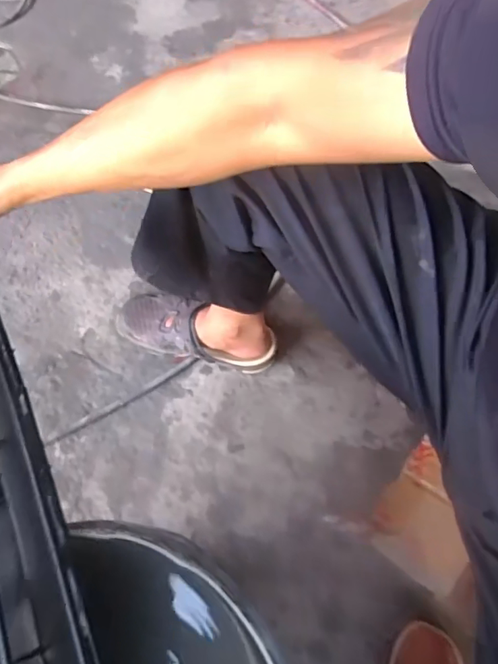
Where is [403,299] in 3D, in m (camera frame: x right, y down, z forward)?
(0.137, -0.034, 0.486)

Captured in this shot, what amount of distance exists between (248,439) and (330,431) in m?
0.128

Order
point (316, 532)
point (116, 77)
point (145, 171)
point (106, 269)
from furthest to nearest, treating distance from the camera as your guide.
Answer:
point (116, 77)
point (106, 269)
point (316, 532)
point (145, 171)

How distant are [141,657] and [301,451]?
0.337 meters

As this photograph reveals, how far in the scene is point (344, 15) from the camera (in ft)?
3.983

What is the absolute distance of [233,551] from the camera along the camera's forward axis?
759 millimetres

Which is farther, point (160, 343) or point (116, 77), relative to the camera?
point (116, 77)

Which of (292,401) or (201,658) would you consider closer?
(201,658)

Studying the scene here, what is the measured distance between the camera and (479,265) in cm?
48.3

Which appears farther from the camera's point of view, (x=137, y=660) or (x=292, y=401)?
(x=292, y=401)

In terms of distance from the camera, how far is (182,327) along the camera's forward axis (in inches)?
31.27

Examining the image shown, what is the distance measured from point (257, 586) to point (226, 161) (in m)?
0.612

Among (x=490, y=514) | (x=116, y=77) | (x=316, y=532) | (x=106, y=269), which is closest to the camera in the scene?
(x=490, y=514)

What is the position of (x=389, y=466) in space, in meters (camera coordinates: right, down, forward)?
(0.198, 0.190, 0.812)

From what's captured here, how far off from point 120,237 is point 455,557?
69.0 centimetres

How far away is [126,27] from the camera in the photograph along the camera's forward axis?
107.6 centimetres

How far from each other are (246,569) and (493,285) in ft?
1.677

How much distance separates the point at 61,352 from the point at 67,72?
66.2 cm

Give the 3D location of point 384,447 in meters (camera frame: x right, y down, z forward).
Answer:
(0.194, 0.166, 0.823)

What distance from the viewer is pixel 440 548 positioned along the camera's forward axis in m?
0.596

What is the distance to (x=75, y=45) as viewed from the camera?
1.074 metres

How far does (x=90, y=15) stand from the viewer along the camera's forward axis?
1.059 metres

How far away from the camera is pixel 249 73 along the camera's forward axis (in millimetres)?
303
